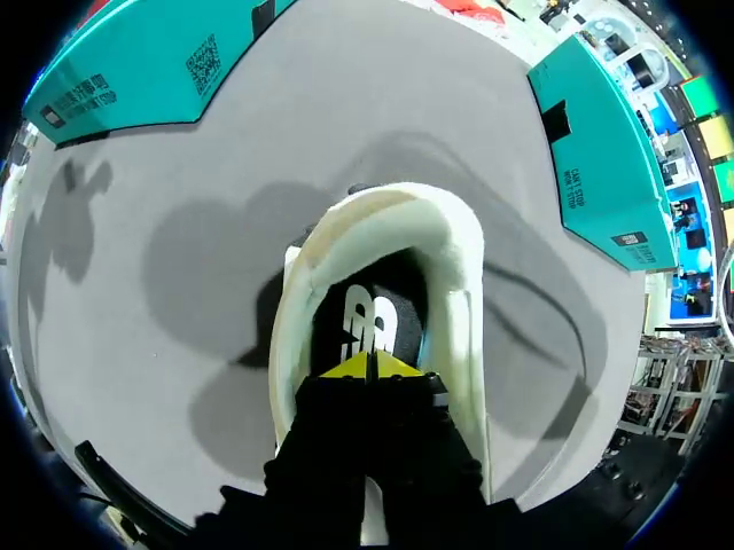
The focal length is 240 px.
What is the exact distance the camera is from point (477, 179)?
7.86 inches

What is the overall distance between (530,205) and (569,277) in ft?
0.357

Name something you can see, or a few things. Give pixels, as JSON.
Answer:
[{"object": "shoe", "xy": [459, 332]}, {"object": "black insole", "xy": [373, 315]}]

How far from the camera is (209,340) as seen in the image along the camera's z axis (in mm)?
138

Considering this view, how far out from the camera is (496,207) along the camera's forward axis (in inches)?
7.94

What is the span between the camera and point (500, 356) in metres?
0.191

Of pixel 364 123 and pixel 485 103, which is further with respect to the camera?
pixel 485 103

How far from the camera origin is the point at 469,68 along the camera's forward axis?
8.80 inches

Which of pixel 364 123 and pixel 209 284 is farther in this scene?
pixel 364 123

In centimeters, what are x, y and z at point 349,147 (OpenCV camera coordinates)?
(-1.6, -9.1, 17.4)

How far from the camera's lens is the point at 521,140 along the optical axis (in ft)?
0.740

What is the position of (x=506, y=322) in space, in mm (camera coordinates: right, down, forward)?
(125, 54, 194)

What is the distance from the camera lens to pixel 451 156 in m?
0.195

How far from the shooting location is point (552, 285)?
0.215 m

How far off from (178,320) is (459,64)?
402mm

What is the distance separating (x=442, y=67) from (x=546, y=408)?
441mm

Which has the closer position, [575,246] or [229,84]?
[229,84]

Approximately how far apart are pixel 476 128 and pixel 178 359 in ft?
1.117
